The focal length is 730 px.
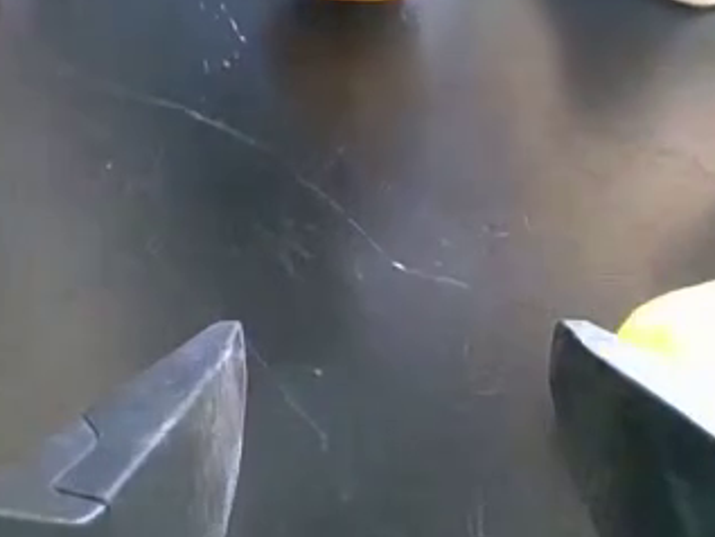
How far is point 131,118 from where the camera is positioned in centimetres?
23.2

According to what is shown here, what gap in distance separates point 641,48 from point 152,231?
21.7cm

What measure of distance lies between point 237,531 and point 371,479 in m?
0.036

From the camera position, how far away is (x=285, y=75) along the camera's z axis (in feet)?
0.837

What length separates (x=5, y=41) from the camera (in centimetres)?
23.7

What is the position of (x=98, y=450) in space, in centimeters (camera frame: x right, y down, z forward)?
(-2.4, 1.6, 6.7)

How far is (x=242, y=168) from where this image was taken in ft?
0.762

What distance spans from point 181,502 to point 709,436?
5.2 centimetres

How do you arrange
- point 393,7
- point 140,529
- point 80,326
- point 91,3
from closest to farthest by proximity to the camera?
1. point 140,529
2. point 80,326
3. point 91,3
4. point 393,7

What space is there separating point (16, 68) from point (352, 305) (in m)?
0.134

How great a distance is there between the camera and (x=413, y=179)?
24.4cm

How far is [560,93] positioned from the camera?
0.280 meters

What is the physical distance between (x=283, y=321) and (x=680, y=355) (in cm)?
10.5

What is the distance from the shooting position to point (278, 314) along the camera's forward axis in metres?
0.210

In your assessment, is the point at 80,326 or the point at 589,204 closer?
the point at 80,326

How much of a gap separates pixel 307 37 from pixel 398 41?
0.114ft

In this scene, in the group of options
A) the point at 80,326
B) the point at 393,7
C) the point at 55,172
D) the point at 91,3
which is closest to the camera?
the point at 80,326

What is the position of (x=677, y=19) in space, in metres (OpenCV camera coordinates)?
(0.142, -0.110, 0.320)

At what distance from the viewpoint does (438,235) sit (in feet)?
0.773

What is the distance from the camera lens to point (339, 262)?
22.3cm

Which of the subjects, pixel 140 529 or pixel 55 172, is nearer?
pixel 140 529

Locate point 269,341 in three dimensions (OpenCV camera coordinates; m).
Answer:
(-0.025, 0.020, 0.205)

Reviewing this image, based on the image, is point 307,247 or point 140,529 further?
point 307,247
